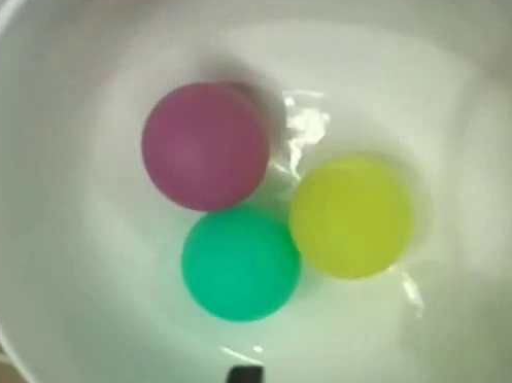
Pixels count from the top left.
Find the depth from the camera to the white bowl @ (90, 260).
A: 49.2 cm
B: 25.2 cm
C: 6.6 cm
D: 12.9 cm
B
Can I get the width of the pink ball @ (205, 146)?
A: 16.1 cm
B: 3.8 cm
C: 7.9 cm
B
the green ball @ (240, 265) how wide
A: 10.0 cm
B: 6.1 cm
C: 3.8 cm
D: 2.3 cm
C
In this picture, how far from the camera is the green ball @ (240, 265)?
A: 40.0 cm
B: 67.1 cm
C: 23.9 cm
C
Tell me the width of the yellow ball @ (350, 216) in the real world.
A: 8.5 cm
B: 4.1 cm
B
